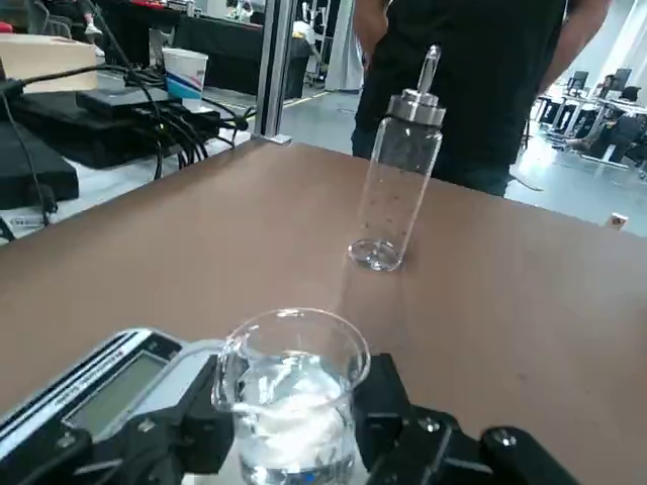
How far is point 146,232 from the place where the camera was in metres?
0.384

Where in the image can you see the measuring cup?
(294, 395)

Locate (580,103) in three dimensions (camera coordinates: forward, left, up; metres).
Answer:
(4.713, -3.091, 1.744)

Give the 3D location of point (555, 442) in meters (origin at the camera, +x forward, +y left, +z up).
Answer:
(0.253, -0.149, -0.128)

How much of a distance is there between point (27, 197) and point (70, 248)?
11.0cm

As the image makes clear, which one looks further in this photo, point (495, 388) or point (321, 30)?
point (321, 30)

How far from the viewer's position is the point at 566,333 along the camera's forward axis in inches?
14.40

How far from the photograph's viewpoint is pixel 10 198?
1.270 feet

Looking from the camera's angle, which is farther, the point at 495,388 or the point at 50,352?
the point at 495,388

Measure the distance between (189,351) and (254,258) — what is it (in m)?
0.169

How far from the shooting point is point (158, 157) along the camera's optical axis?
526 mm

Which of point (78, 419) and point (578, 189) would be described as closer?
point (78, 419)

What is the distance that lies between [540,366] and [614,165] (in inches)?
218.89

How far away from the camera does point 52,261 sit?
320 mm

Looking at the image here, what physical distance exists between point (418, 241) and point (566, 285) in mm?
177

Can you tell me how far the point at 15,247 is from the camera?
1.072 ft

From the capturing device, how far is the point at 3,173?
385 mm

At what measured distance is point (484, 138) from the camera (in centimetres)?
79.4
